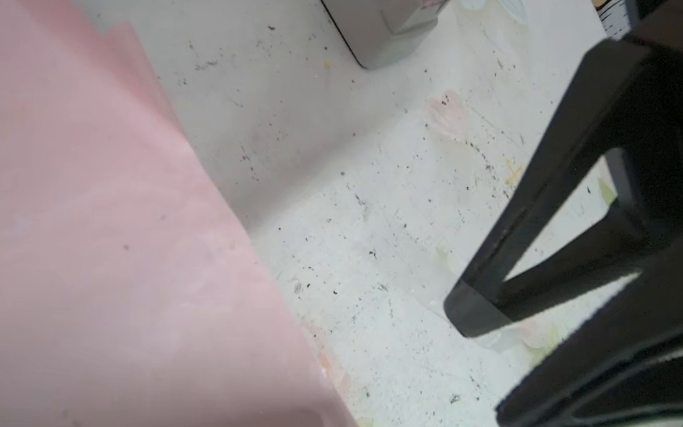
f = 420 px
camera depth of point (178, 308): 8.5 cm
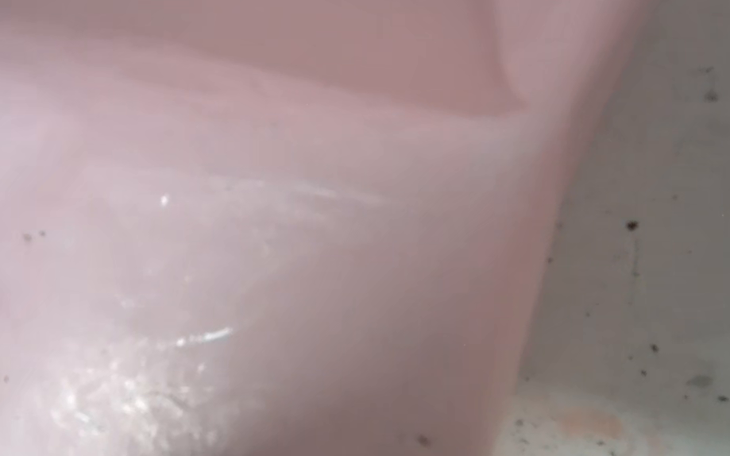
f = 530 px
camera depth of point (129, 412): 7.7 cm
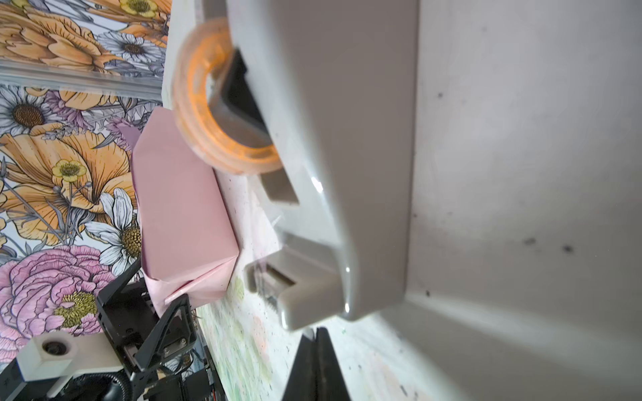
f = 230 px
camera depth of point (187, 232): 22.2 cm
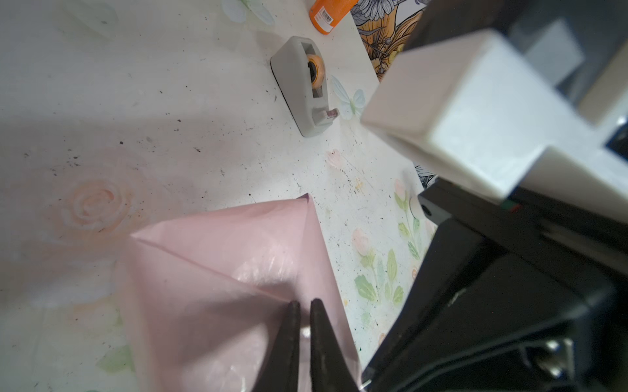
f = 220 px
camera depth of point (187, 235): 8.1 cm
